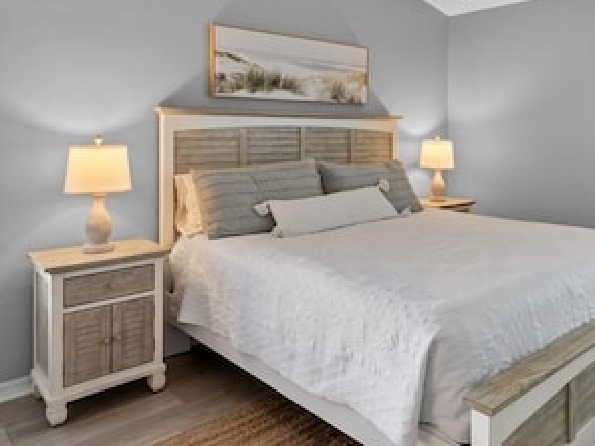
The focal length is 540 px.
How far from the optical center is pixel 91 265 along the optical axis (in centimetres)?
268

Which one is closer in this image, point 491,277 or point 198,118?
point 491,277

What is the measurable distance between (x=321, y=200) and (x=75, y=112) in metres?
1.42

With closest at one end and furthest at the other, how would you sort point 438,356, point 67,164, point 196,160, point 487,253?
1. point 438,356
2. point 487,253
3. point 67,164
4. point 196,160

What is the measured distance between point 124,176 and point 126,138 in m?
0.44

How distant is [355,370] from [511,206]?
10.3 ft

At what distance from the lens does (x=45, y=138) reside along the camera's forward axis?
2.91m

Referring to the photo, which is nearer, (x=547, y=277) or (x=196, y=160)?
(x=547, y=277)

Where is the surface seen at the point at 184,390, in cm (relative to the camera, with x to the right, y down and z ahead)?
(-56, 84, 300)

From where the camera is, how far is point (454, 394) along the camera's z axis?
1670mm

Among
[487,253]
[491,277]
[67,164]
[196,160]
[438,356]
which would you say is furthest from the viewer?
[196,160]

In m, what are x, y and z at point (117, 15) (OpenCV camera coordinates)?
(-0.99, -1.17, 3.02)

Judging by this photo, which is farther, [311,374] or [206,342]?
[206,342]

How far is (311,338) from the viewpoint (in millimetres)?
2155

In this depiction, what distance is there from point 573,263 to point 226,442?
1.66 m

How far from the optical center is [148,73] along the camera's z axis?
10.4ft

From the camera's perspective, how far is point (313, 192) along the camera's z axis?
11.1 ft

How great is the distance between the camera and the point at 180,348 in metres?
3.42

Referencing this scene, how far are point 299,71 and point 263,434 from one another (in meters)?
2.38

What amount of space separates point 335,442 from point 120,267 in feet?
4.26

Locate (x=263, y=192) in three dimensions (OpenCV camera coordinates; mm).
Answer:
(-186, -193, 3194)

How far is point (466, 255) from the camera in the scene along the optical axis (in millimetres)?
2395

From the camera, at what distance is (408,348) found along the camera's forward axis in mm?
1759
